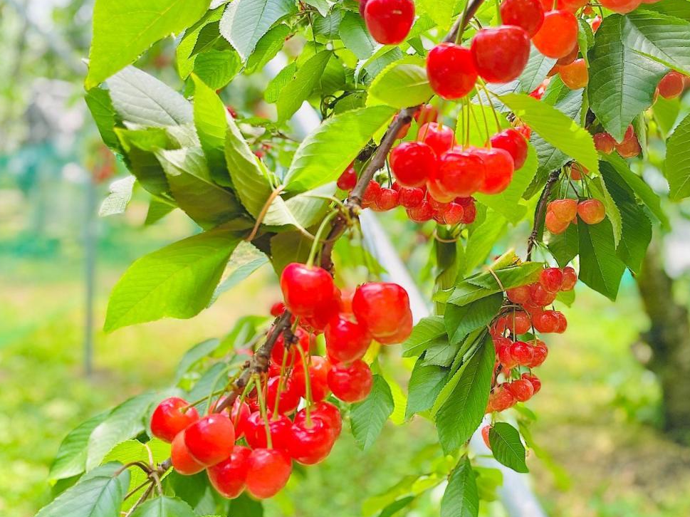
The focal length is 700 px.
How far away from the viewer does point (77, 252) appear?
4.91 meters

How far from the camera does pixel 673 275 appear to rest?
3739 mm

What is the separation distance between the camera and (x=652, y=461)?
8.55 ft

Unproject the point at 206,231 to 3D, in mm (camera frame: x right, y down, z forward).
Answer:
(-82, -16, 412)

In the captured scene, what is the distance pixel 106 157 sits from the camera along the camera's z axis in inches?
163

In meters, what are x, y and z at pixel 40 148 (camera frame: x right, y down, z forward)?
(-2.13, -0.77, 4.90)

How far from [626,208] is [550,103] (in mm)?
118

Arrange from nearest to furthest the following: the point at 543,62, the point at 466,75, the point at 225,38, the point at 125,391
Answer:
the point at 466,75 < the point at 543,62 < the point at 225,38 < the point at 125,391

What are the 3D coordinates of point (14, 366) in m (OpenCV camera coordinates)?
(-1.89, 0.62, 4.06)

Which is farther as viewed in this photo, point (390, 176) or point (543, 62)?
point (390, 176)

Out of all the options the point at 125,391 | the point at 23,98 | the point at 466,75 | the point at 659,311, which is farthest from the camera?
the point at 23,98

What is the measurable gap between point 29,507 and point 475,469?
2.25 metres

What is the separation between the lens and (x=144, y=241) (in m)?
5.37

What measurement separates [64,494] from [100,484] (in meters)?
0.02

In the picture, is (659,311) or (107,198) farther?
(659,311)

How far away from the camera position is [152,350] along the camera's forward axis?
4.33m

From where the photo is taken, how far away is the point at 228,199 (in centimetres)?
40

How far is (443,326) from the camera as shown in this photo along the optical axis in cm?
59

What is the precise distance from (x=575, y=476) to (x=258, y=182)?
8.41ft

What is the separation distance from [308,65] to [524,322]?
31 centimetres

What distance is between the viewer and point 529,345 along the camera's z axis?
63 centimetres

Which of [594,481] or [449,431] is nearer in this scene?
[449,431]

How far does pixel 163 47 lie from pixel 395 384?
2.58m
